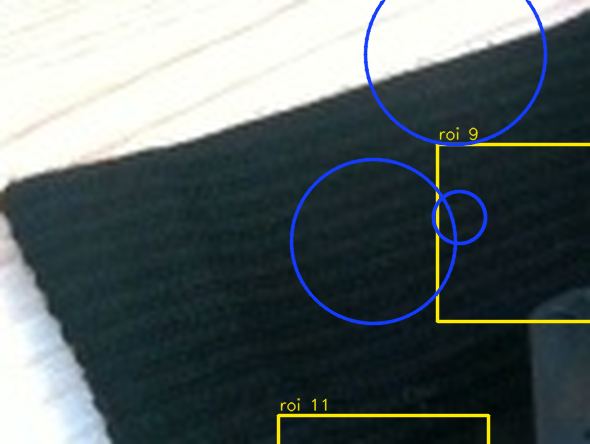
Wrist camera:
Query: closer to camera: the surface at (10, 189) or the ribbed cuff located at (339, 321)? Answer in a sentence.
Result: That would be the ribbed cuff located at (339, 321).
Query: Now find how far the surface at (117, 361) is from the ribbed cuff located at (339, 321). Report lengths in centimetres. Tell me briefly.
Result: About 2.6cm.
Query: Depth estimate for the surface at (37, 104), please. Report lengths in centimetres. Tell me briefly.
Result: Around 13.6cm.
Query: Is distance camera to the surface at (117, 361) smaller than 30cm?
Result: yep
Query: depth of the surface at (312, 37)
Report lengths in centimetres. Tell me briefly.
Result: Approximately 14.1cm.
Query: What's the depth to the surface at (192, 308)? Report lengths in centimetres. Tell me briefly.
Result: Roughly 11.4cm.
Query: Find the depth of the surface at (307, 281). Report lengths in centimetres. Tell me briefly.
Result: Somewhere near 11.0cm.
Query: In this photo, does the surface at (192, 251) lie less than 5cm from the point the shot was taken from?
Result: nope
